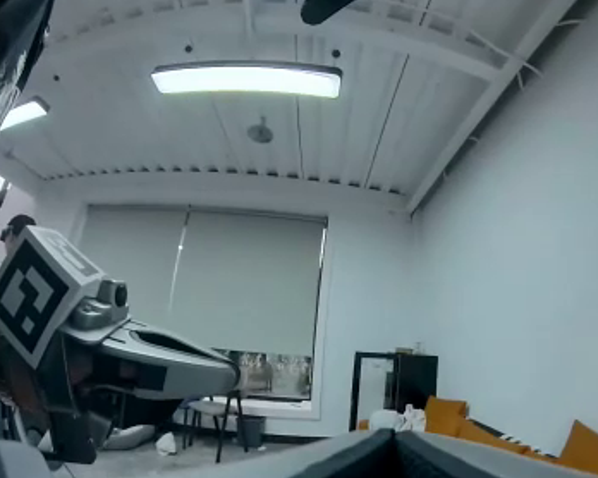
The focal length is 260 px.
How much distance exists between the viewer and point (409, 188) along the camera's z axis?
3.020m

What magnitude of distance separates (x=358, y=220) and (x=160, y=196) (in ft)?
8.403

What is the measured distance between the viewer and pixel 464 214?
184.8 centimetres

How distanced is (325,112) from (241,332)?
2.471m

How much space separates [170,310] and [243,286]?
0.974 m

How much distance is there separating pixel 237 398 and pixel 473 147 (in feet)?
10.114

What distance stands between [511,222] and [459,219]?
73.1 centimetres

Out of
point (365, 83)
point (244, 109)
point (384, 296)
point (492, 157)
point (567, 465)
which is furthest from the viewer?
point (384, 296)

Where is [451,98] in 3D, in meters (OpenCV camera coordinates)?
(1.078, -1.170, 1.755)

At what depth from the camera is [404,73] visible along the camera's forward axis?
1715mm

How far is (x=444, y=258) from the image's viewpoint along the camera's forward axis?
2.091 m

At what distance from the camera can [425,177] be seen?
2.486m

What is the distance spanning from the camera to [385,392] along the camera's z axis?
5.894 ft

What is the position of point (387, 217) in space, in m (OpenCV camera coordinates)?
(1.088, -0.301, 3.186)

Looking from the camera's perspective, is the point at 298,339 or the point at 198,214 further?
the point at 198,214

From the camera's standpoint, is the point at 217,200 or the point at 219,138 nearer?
the point at 219,138

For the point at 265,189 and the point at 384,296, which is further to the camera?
the point at 265,189

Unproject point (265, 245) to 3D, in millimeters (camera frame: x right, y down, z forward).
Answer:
(-417, 70, 3387)

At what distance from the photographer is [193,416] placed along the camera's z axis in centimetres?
247.3

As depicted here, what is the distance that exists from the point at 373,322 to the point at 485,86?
2.510 metres

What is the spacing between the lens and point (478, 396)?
3.740ft

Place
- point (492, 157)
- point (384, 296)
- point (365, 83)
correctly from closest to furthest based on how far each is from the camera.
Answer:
point (492, 157), point (365, 83), point (384, 296)

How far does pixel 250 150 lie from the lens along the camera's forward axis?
297.5 centimetres
